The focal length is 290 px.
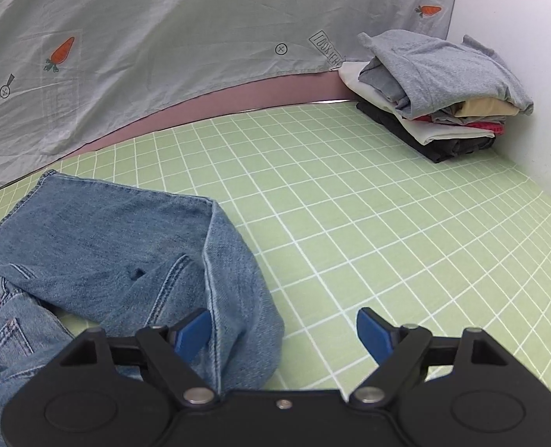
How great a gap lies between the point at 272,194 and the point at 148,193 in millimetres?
160

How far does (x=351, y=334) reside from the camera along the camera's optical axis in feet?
0.764

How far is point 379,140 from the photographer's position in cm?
50.3

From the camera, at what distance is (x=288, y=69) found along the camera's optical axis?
57.7 cm

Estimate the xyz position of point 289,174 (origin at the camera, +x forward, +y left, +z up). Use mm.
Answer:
(404, -20, 69)

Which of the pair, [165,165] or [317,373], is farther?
[165,165]

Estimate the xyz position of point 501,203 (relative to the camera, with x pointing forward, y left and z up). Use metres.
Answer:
(0.386, -0.383, 0.041)

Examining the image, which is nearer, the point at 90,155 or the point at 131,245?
the point at 131,245

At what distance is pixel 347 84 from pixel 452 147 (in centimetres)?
29.1

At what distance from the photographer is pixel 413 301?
0.254m

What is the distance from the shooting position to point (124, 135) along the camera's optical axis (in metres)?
0.487

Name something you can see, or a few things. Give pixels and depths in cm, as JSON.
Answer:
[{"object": "jeans", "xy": [124, 250], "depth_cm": 29.0}]

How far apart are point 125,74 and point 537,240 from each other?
2.489 ft

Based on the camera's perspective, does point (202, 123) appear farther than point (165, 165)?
Yes

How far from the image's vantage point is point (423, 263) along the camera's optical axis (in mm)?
290

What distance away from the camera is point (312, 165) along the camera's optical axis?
0.424 meters

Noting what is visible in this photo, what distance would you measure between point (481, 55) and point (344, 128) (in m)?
0.337

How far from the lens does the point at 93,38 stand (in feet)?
1.142
